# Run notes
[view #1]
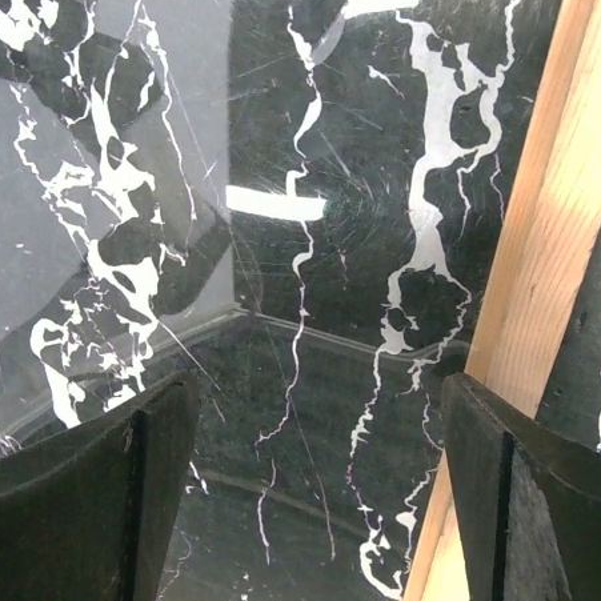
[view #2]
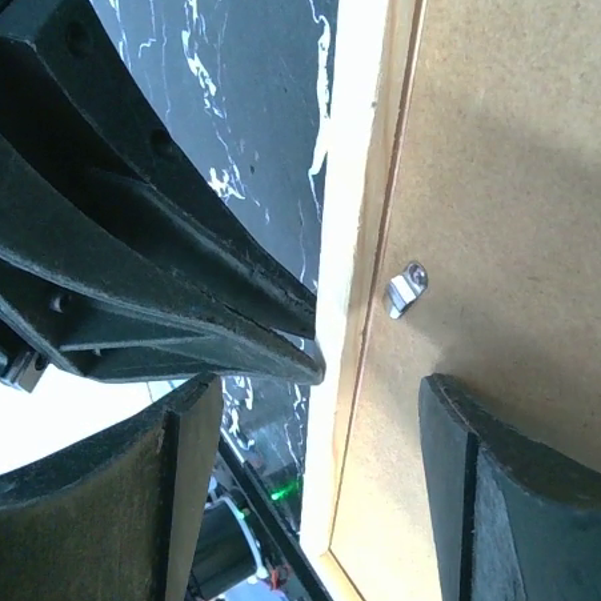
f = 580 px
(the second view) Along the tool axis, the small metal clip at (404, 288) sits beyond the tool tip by 17 mm.
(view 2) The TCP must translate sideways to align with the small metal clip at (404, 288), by 22 mm to the right.
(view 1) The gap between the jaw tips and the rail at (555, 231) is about 70 mm.
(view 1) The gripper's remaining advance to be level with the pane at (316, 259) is 40 mm.
